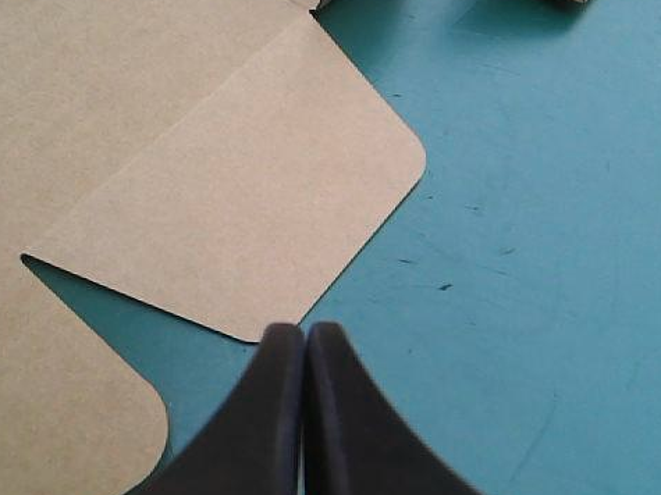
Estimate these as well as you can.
1. How far off is the surface at (483, 202) from whoever took this picture?
About 30.0 centimeters.
2. How much distance separates the camera from the surface at (284, 100)?
About 31.2 centimeters.
3. Give me the depth of the surface at (113, 377).
About 24.3 centimeters.
4. Camera distance of the surface at (388, 390)?
About 25.5 centimeters.
5. Estimate the distance from the camera to the surface at (317, 442).
About 9.2 centimeters.
6. Is the camera more than 10 centimeters away from the surface at (457, 248)?
Yes.
